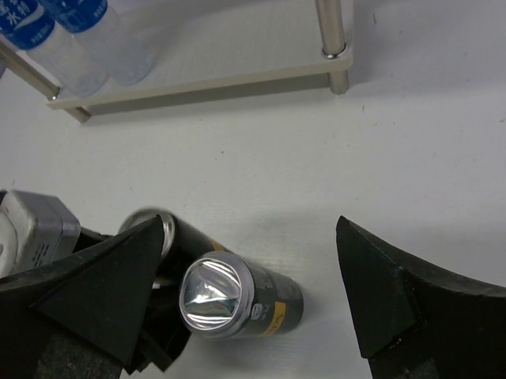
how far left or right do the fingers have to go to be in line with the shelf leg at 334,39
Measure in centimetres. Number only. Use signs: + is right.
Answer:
+8.4
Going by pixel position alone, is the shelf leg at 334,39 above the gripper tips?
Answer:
yes
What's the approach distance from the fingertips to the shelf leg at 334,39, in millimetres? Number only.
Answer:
258
